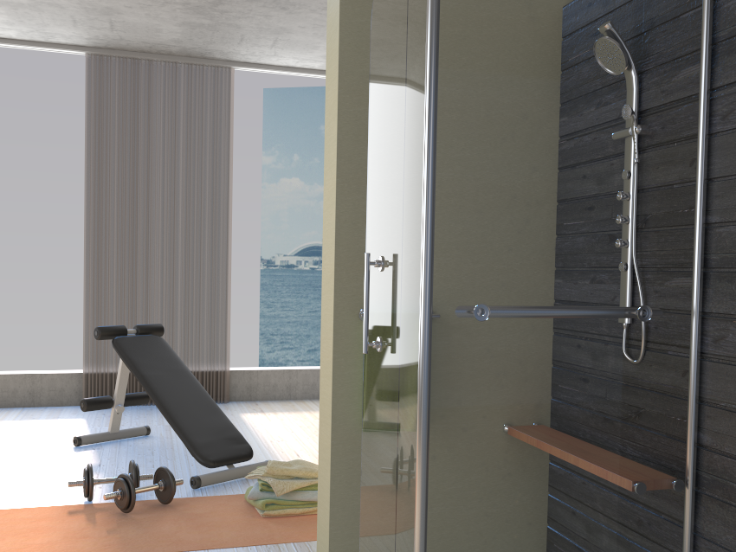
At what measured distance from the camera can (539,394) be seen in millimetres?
2022

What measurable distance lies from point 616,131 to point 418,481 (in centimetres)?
107

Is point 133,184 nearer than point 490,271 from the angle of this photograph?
No

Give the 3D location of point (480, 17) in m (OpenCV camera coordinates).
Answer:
(0.28, -0.65, 1.96)

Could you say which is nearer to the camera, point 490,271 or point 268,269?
point 490,271

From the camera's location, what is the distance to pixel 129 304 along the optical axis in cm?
607

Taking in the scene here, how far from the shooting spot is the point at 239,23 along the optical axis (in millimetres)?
5271

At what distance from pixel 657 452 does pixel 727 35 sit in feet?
3.83

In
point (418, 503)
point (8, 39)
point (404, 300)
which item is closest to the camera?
point (418, 503)

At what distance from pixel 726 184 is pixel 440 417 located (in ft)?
3.34

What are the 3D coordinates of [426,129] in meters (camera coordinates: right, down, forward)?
(0.15, -0.37, 1.93)

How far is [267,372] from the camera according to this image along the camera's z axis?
6449 millimetres

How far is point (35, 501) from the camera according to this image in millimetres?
3590

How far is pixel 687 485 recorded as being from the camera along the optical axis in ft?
7.08

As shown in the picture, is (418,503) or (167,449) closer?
(418,503)

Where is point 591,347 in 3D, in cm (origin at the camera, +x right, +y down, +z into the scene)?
(61, 19, 206)

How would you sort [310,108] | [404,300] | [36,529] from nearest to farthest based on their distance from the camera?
[404,300] → [36,529] → [310,108]

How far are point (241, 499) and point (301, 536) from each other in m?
0.60

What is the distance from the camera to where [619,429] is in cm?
209

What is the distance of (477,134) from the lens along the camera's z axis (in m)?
1.96

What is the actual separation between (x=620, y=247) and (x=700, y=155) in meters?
0.37

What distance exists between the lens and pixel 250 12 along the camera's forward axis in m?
5.03

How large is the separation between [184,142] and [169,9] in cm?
133
